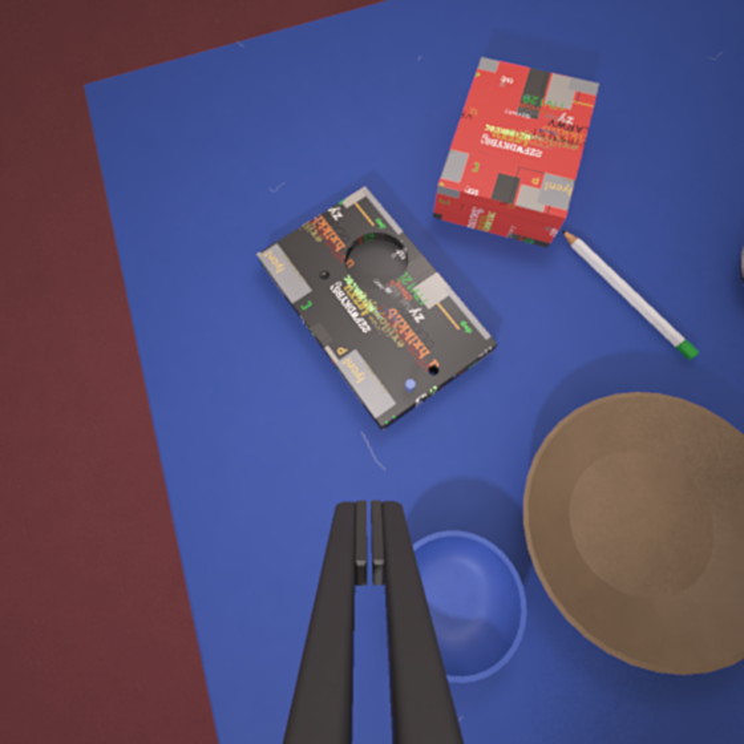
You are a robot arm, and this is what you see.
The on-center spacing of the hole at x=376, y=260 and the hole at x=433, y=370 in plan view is 3.6 inches.
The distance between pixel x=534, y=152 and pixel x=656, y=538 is 10.7 inches.
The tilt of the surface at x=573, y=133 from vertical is 90°.
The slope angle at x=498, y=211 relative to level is 90°.
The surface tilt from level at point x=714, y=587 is 27°.
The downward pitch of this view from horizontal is 74°.
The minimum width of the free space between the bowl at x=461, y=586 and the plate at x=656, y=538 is 0.4 inches.
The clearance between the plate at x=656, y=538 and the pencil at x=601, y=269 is 1.7 inches.
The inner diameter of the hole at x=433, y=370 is 0.3 inches.
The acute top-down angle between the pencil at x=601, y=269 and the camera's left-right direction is 52°.
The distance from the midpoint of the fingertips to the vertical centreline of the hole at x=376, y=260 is 6.8 inches.
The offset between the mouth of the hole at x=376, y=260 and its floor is 0.4 inches.
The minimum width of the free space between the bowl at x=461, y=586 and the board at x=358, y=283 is 2.9 inches.
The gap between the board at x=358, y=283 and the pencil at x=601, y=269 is 3.9 inches.
